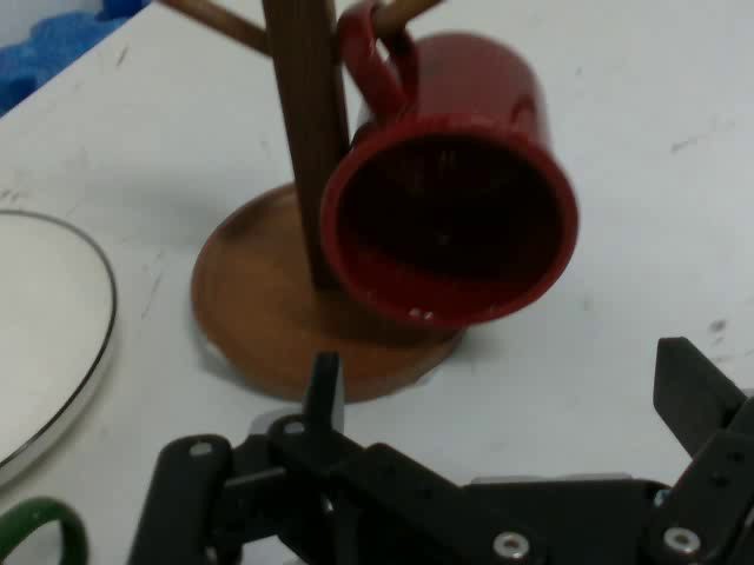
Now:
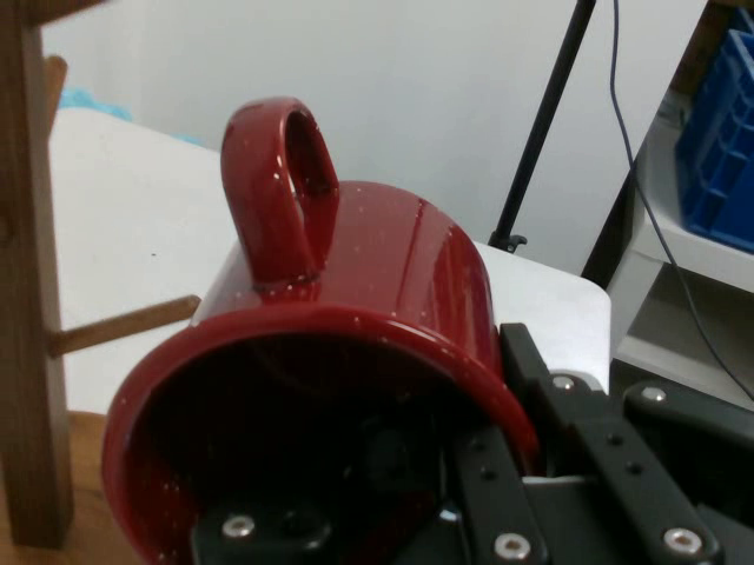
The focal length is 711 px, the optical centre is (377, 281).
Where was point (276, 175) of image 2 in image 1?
moved
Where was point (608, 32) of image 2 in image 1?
out of view
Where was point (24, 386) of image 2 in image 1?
[312, 97]
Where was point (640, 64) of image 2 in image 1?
out of view
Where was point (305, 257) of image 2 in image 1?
moved
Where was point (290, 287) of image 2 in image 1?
moved
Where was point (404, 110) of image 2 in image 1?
out of view
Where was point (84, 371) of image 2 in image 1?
hidden
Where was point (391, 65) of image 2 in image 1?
out of view
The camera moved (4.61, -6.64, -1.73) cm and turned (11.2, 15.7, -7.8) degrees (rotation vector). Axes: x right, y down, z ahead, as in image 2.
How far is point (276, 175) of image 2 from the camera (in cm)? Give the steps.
Match in image 1: it moved, so can't triangulate
Depth ~ 12.9 cm
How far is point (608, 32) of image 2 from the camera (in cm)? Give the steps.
Match in image 1: out of view, so can't triangulate
Depth ~ 91.8 cm
